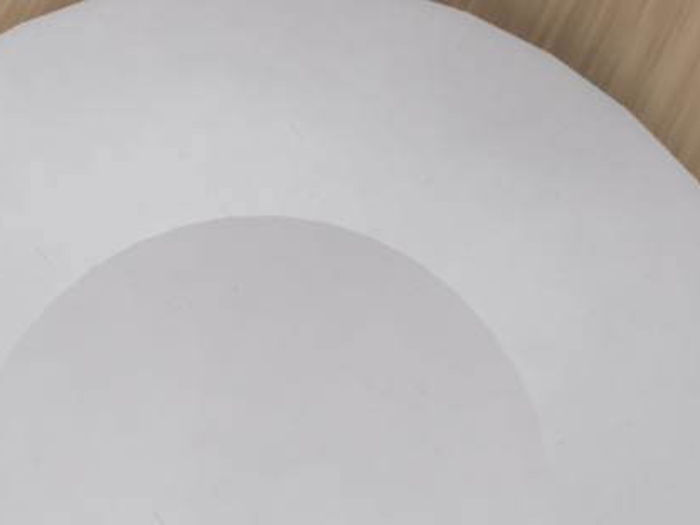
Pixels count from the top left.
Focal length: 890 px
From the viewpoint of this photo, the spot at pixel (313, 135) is 16.4 centimetres away.
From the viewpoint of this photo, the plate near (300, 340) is 16.4 centimetres away.
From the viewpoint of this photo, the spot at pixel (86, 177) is 16.4 centimetres away.
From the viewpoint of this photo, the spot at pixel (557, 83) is 15.3 centimetres away.
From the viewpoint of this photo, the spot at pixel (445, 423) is 16.1 centimetres away.
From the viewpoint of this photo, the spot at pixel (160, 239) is 16.8 centimetres away.
